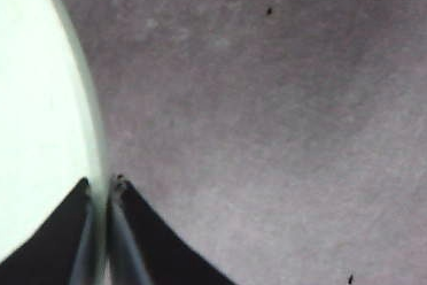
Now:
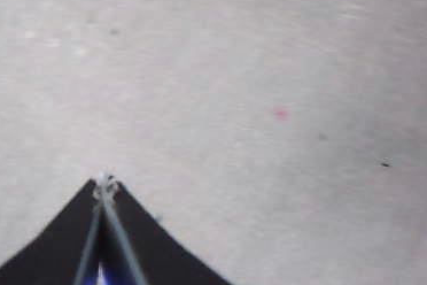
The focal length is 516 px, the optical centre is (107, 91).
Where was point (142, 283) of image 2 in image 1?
on the gripper
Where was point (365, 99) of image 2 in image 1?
out of view
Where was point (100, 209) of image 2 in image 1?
on the gripper
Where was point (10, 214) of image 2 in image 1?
hidden
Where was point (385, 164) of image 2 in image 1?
out of view
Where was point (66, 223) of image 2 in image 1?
on the gripper
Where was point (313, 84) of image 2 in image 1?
out of view
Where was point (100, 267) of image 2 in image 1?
on the gripper
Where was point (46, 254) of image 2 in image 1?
on the gripper
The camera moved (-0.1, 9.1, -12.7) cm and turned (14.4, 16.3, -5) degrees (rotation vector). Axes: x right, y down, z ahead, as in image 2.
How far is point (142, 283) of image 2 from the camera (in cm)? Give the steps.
In image 1: it moves with the camera, so can't triangulate
Depth ≈ 8.2 cm
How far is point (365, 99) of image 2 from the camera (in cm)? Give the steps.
In image 1: out of view, so can't triangulate
Depth ≈ 43.3 cm
